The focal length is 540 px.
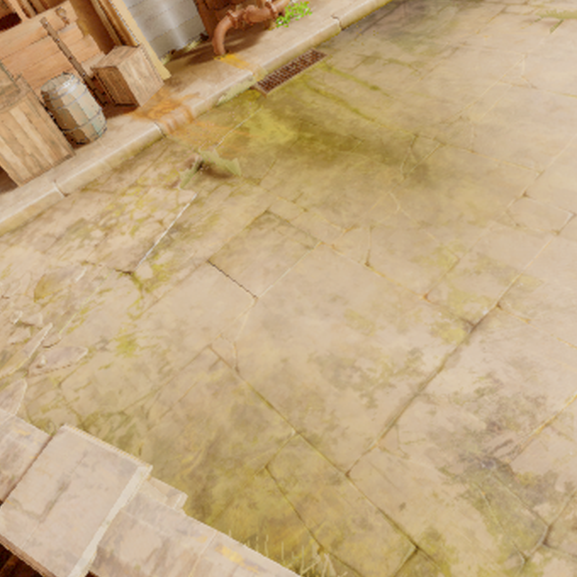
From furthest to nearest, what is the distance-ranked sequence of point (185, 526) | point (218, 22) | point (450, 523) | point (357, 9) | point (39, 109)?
point (218, 22)
point (357, 9)
point (39, 109)
point (450, 523)
point (185, 526)

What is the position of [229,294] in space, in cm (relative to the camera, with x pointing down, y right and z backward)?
(3, -51, -484)

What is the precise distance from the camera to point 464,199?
465 centimetres

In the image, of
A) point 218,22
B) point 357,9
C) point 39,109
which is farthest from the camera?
point 218,22

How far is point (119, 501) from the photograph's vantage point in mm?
2512

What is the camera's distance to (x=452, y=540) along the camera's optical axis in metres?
3.09

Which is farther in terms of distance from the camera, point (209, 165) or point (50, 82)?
point (50, 82)

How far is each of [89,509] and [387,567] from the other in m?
1.63

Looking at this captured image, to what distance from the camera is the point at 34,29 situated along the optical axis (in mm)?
7033

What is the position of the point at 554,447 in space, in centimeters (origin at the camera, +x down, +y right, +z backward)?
(89, 153, -320)

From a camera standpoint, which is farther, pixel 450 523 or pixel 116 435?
pixel 116 435

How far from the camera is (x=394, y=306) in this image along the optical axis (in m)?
4.18

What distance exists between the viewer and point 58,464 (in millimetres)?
2738

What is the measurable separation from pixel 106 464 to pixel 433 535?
180 cm

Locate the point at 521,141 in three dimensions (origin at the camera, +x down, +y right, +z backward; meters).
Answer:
(-1.37, 2.16, -4.87)

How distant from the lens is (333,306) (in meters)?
4.37

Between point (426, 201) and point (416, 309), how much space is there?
1198mm

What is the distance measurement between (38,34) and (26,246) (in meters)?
3.02

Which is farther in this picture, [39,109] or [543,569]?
[39,109]

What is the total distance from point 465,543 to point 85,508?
6.45 feet

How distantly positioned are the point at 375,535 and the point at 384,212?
2.67m

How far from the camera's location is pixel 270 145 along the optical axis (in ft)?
20.3

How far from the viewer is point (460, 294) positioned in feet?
13.3
